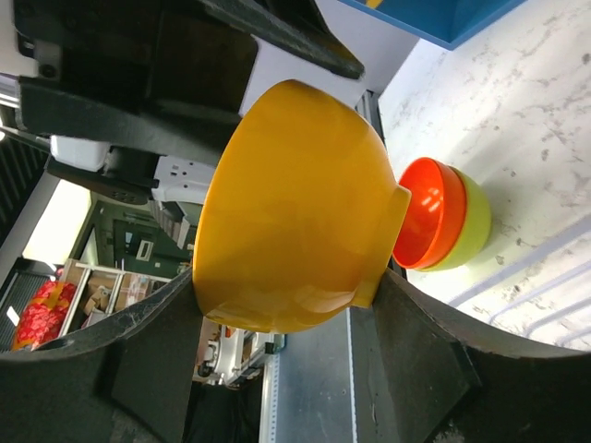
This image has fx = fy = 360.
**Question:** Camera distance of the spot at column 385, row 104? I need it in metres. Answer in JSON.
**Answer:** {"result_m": 0.658}

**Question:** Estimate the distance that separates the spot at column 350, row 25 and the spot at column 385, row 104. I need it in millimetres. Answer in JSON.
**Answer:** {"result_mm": 151}

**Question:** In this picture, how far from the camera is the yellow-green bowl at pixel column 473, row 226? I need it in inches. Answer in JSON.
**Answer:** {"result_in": 12.9}

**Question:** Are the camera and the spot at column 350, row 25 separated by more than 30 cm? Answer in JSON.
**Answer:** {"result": true}

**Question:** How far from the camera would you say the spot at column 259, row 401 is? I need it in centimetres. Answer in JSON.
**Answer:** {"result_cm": 108.2}

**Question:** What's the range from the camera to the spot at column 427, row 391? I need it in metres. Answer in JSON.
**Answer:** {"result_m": 0.083}

